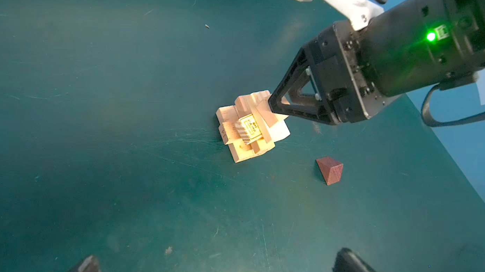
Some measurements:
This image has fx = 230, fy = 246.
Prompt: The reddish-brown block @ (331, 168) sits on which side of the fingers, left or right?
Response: right

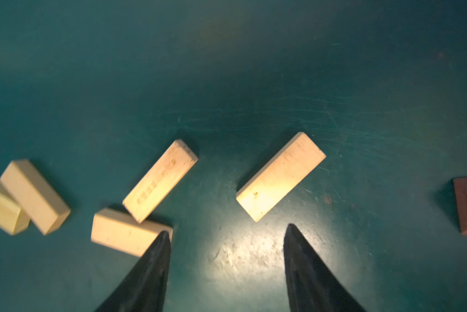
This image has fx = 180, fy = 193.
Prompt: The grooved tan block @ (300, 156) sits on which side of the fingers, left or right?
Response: right

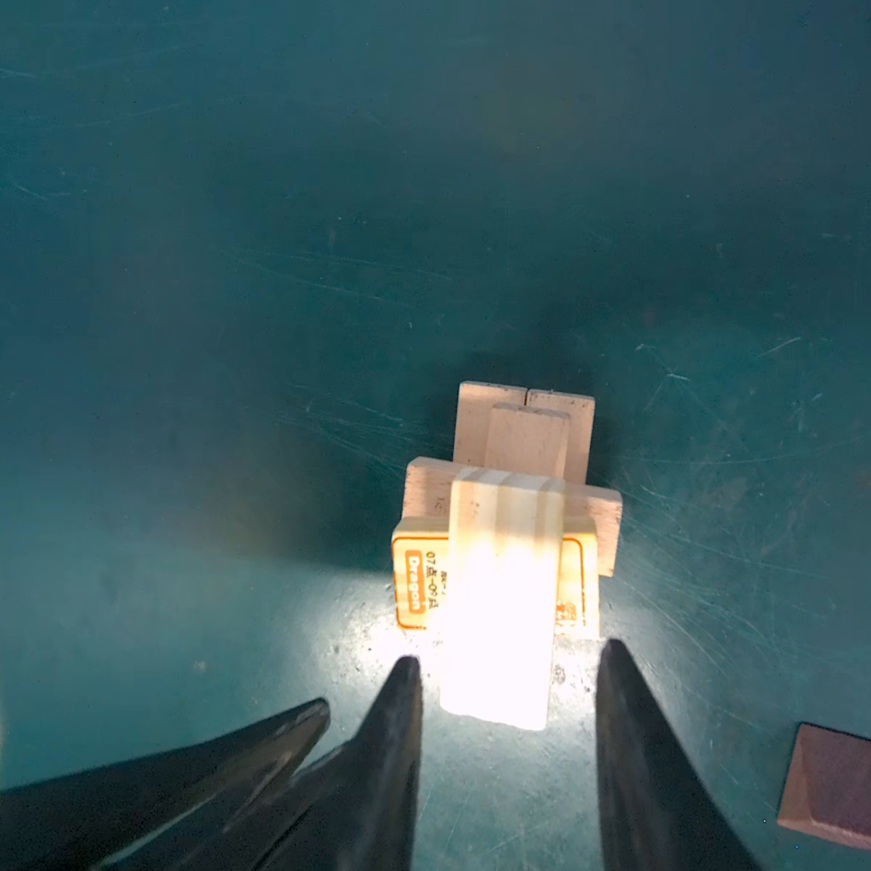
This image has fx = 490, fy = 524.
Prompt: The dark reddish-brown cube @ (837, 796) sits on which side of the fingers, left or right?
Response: right

